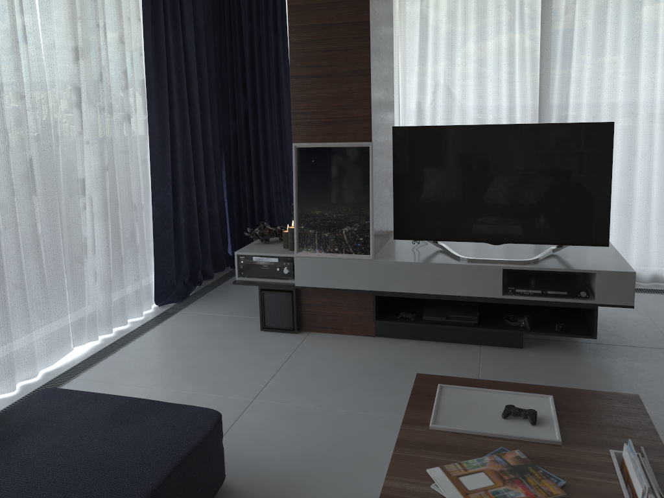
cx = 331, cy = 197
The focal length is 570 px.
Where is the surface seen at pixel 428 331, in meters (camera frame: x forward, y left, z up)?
(3.45, -0.58, -0.81)

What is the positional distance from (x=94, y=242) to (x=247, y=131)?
194 centimetres

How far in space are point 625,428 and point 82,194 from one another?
296cm

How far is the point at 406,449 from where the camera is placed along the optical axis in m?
1.77

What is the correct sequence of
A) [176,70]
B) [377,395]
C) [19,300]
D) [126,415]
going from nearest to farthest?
[126,415] → [377,395] → [19,300] → [176,70]

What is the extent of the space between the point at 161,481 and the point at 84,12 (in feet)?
9.23

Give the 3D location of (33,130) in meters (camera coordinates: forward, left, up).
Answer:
(3.06, 1.60, 0.36)

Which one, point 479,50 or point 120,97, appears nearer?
point 120,97

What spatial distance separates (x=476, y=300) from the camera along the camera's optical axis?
3.28 metres

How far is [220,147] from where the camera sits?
16.9 feet

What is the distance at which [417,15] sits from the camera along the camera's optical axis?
468 cm

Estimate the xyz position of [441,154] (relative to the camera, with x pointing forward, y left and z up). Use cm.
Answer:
(342, -65, 26)

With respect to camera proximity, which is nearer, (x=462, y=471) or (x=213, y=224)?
(x=462, y=471)

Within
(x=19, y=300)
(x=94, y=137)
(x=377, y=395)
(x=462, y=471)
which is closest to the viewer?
(x=462, y=471)

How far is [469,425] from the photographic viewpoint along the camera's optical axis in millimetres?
1885

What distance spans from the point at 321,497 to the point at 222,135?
143 inches

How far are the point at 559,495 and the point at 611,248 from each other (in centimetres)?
238

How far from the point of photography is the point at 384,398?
9.13 feet

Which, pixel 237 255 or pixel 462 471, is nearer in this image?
pixel 462 471

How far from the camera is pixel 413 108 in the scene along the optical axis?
15.8 ft

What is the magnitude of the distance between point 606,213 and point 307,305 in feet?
6.07

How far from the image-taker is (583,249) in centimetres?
353

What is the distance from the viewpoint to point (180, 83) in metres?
4.42
